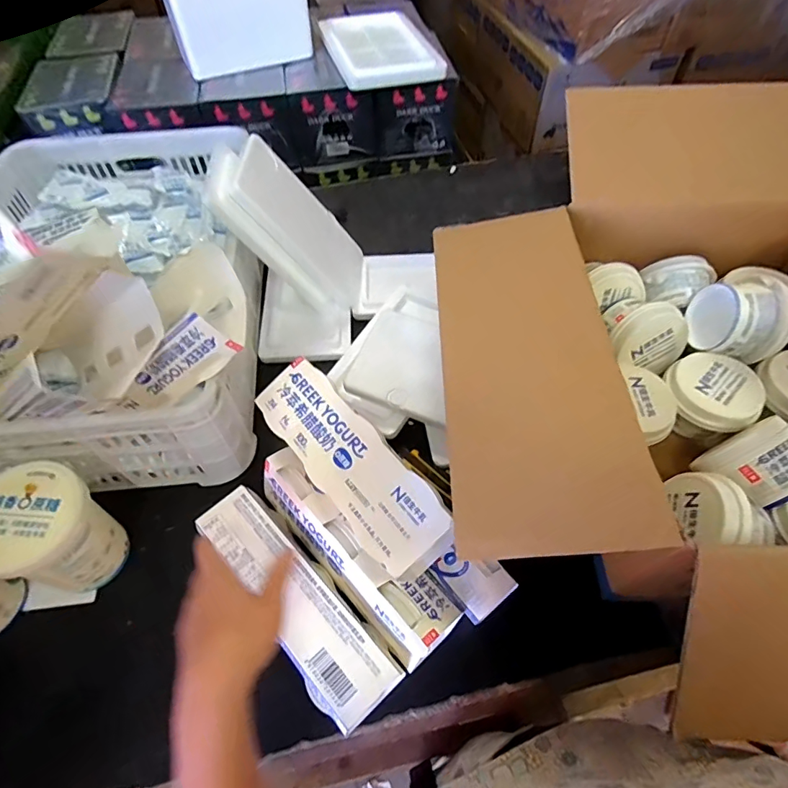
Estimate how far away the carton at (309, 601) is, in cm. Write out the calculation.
Endpoints: (210, 508), (374, 709)
Physical size ~ 28.8 cm
Apparent size = sqrt((374 - 210)**2 + (709 - 508)**2) = 259 px
Focal length ~ 460 px
Depth = focal length * physical size / apparent size = 460 * 28.8 / 259 = 51.2 cm
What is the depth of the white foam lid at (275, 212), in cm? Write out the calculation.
Endpoints: (214, 153), (357, 305)
Physical size ~ 32.2 cm
Apparent size = sqrt((357 - 214)**2 + (305 - 153)**2) = 209 px
Depth = focal length * physical size / apparent size = 460 * 32.2 / 209 = 70.9 cm
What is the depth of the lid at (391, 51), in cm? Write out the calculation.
Endpoints: (319, 22), (447, 77)
Physical size ~ 33.0 cm
Apparent size = sqrt((447 - 319)**2 + (77 - 22)**2) = 139 px
Depth = focal length * physical size / apparent size = 460 * 33.0 / 139 = 109.2 cm
